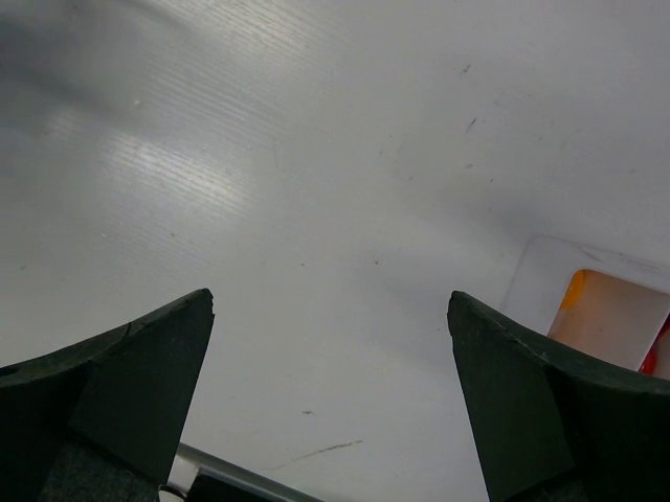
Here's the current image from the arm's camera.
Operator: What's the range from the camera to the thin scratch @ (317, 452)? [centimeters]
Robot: Around 38.4 cm
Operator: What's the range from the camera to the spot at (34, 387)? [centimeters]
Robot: Around 6.6 cm
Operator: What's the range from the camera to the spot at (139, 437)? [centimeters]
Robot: Around 9.8 cm
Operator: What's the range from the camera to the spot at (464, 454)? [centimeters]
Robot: Around 37.6 cm
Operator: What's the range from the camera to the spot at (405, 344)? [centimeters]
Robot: Around 34.4 cm
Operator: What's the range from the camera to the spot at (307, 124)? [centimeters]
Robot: Around 29.3 cm
